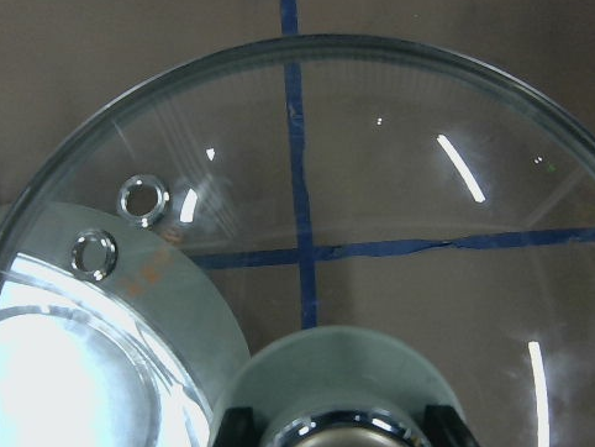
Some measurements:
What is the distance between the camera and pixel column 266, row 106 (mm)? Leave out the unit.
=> 343
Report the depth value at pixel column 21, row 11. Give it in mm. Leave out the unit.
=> 347
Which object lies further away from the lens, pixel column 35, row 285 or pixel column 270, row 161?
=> pixel column 270, row 161
